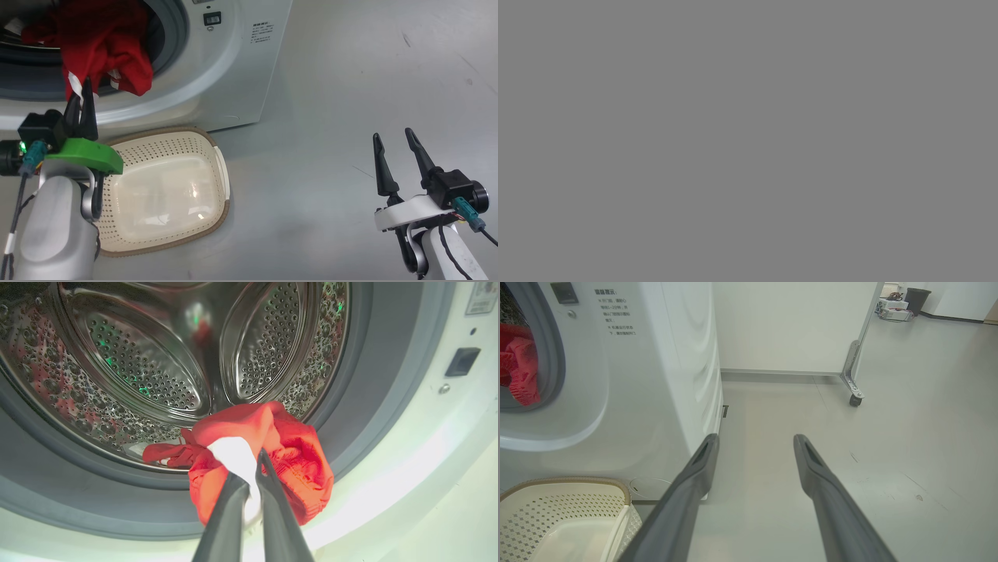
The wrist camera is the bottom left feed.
Operator: Is pixel (126,503) less than 10 cm from the camera? Yes or no?
Robot: No.
Operator: Which of pixel (433,311) and pixel (83,482) is the camera farther from?
Robot: pixel (83,482)
Operator: Pixel (426,422) — depth (centimetres)? Leave out the unit.
Robot: 15.1
Operator: For this image, determine the depth of pixel (367,443). Measure in centimetres. Leave out the unit.
Robot: 15.8
